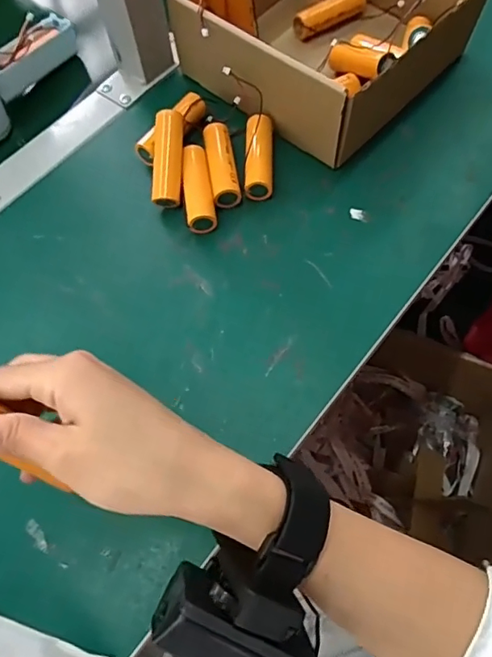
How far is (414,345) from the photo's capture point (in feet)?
3.50

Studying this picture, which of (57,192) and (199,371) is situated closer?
(199,371)

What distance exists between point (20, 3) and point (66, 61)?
0.33 meters

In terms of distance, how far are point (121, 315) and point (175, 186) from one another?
0.11 meters

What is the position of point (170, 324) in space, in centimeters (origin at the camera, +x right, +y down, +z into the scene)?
(-5.3, -0.3, 35.6)

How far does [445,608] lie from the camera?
0.24m

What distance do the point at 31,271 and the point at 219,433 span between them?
18.7cm

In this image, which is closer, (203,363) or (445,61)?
(203,363)

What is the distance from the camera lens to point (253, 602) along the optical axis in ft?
0.66

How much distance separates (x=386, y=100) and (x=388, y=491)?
2.064 ft

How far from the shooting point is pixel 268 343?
1.143ft

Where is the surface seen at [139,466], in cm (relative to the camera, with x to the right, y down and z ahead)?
(-4.3, 5.6, 20.4)

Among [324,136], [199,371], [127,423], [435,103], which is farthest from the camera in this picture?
[435,103]

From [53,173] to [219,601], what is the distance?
13.92 inches

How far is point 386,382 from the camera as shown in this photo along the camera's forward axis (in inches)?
34.63

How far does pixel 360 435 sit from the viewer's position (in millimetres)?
857

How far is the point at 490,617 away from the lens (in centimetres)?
24.2

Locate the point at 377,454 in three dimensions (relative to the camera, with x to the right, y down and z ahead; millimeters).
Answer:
(220, 209, 837)

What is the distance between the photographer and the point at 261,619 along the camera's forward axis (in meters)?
0.20

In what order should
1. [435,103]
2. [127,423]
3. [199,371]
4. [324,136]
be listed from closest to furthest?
[127,423] < [199,371] < [324,136] < [435,103]

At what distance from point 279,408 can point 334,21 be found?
372mm

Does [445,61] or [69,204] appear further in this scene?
[445,61]

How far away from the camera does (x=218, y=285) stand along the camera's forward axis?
0.37m
